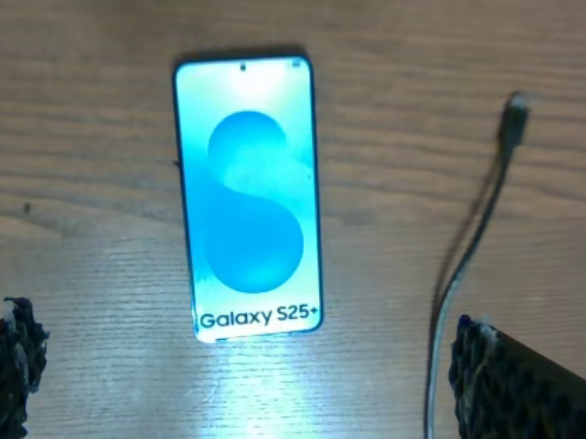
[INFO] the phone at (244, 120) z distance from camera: 25 cm.
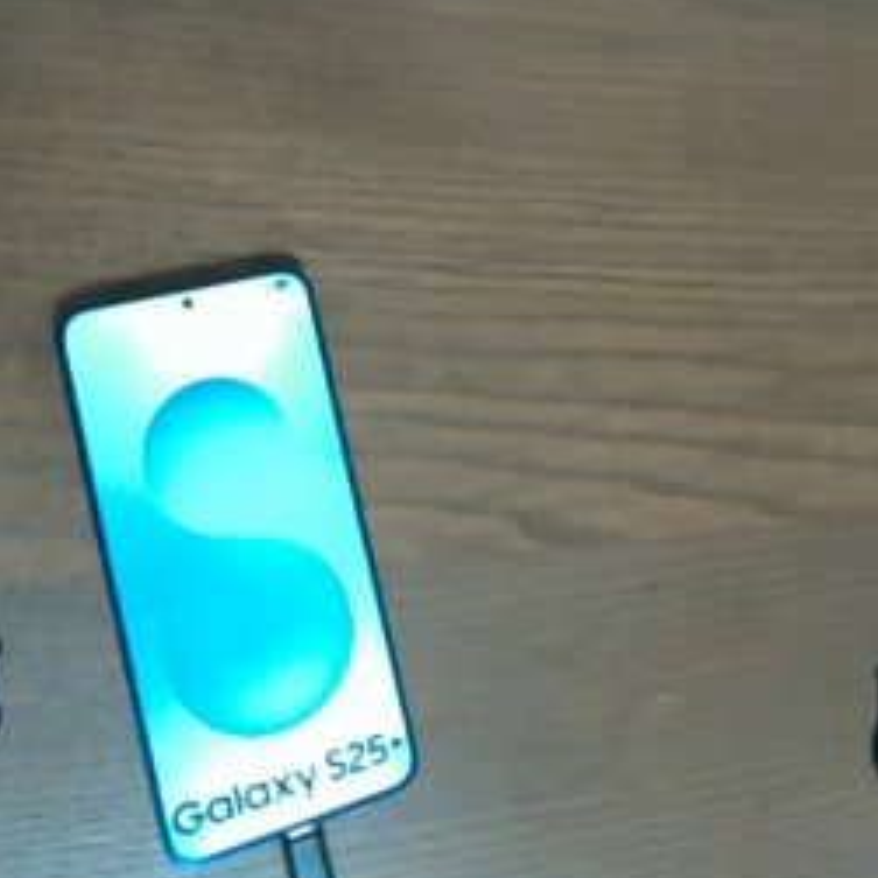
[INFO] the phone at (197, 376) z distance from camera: 33 cm.
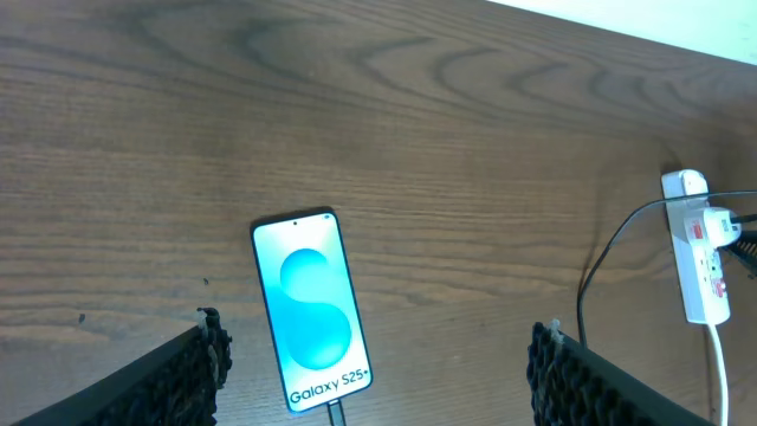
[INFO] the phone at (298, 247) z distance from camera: 33 cm.
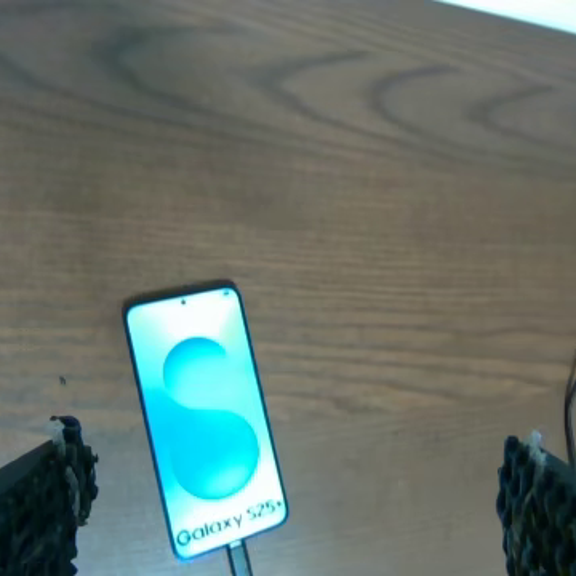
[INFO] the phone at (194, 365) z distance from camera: 32 cm.
